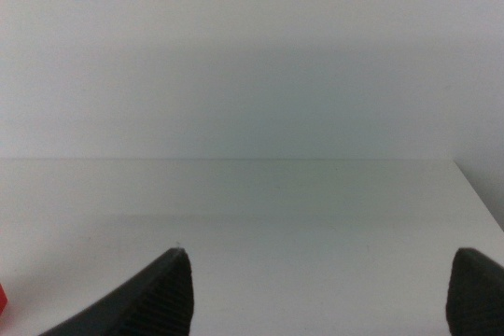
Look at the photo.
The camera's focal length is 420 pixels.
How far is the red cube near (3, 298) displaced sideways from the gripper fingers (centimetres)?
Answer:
left by 26.8 cm
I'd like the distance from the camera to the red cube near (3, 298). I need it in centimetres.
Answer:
37.1 cm
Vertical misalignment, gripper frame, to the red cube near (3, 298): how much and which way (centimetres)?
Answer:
down by 16.6 cm
